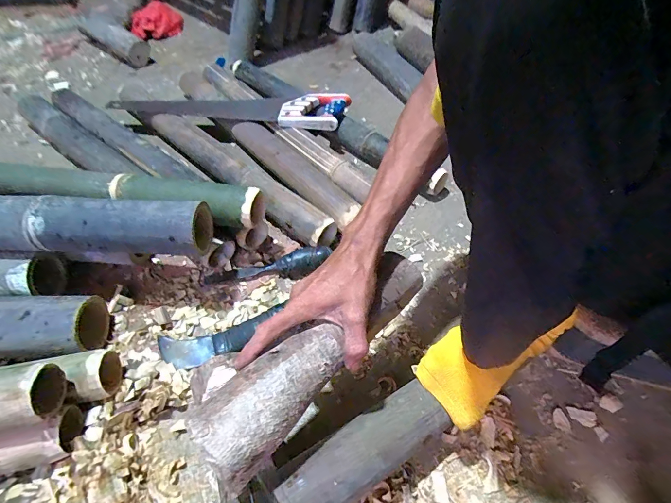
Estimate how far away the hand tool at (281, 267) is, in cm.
56.1
